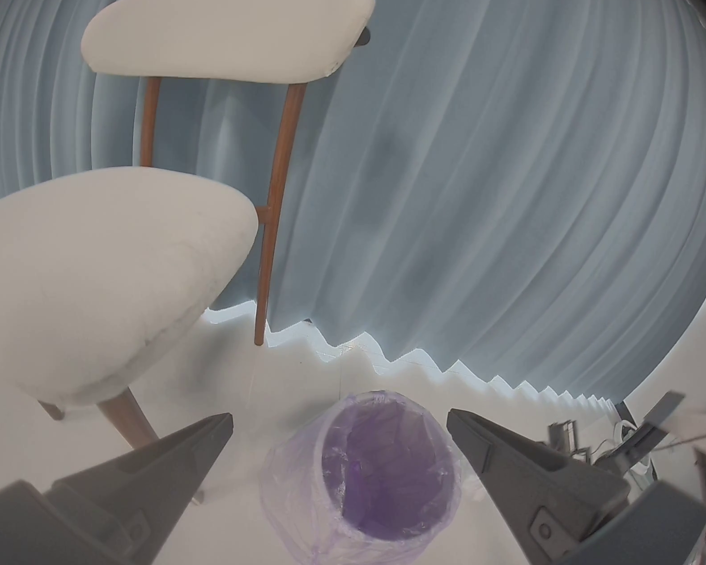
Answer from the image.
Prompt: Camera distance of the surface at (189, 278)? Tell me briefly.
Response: Depth: 134 millimeters.

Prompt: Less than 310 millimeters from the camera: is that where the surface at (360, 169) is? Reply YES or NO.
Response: NO.

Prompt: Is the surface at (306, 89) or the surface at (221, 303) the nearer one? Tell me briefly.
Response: The surface at (306, 89) is in front.

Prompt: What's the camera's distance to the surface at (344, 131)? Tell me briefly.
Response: The surface at (344, 131) sits about 419 millimeters away.

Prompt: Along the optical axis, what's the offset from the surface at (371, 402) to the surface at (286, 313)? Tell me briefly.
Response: The gap is 251 millimeters.

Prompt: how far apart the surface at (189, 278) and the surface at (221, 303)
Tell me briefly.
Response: It's about 581 millimeters.

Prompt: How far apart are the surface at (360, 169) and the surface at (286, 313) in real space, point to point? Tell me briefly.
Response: ~413 millimeters

